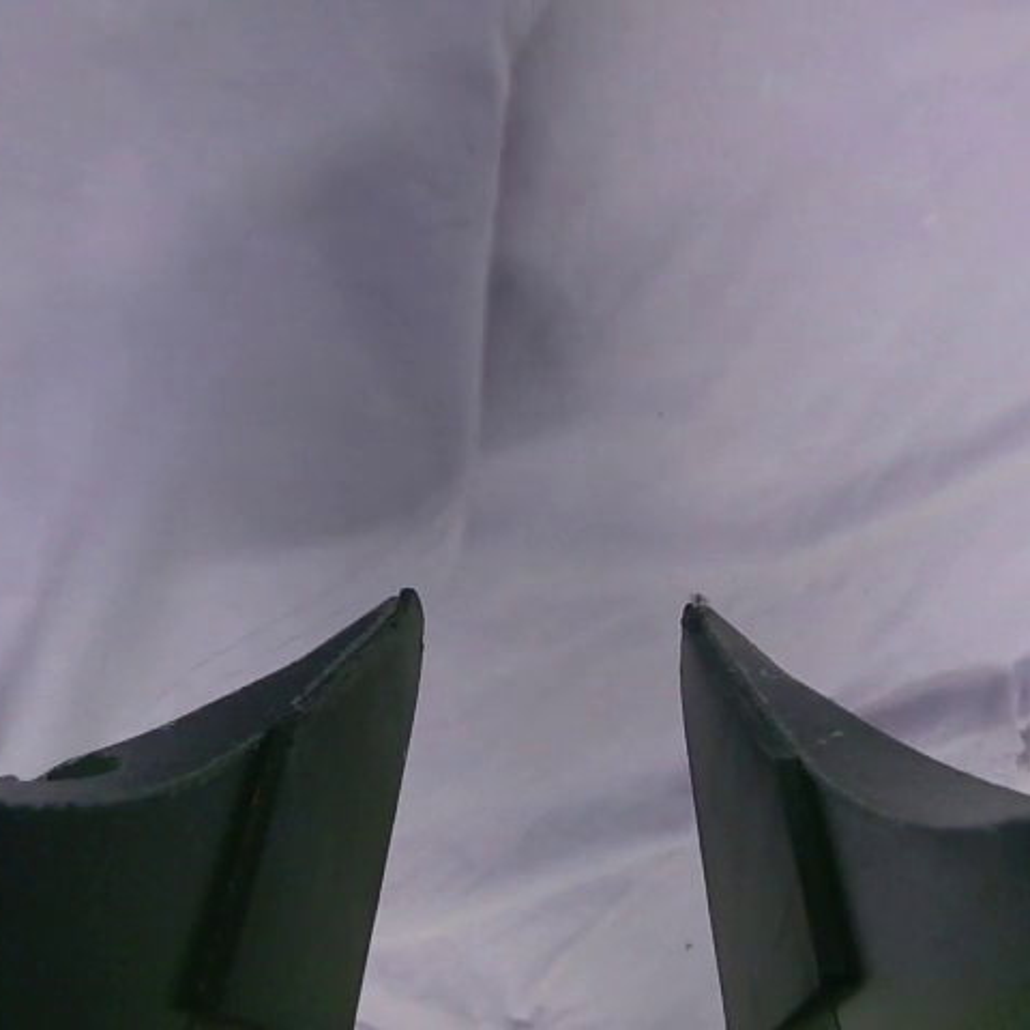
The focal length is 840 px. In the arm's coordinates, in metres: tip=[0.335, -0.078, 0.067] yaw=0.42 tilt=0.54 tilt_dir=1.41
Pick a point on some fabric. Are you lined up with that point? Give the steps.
Fabric: pixel (846, 320)
Going straight down, the gripper lands at: (481, 493)
Offset right in the picture ≈ 0.095 m
Offset up in the picture ≈ 0.036 m
Picture right, in the arm's axes = (cos(yaw), sin(yaw)) = (cos(0.42), sin(0.42)) = (0.913, 0.408)
Picture up, in the arm's axes = (-sin(yaw), cos(yaw)) = (-0.408, 0.913)
Move = offset right * picture right + offset up * picture up = 0.095 * (0.913, 0.408) + 0.036 * (-0.408, 0.913) = (0.072, 0.072) m
New position = tip + move = (0.335, -0.078) + (0.072, 0.072) = (0.407, -0.006) m
Length of the move = sqrt(0.072^2 + 0.072^2) = 0.102 m
Lined up (within 0.02 m)? 0.102 >= 0.02, so no
